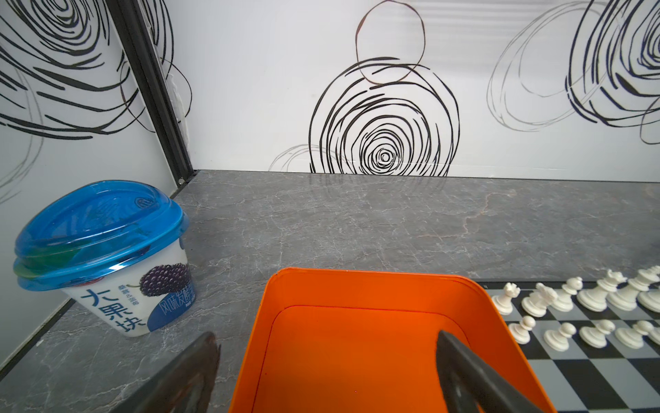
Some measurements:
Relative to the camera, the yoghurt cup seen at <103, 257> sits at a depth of 0.151 metres.
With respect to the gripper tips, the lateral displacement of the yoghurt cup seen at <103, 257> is 0.146 metres left.
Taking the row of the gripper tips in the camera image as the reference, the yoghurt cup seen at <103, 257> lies above it.
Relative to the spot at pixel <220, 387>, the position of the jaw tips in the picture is higher.
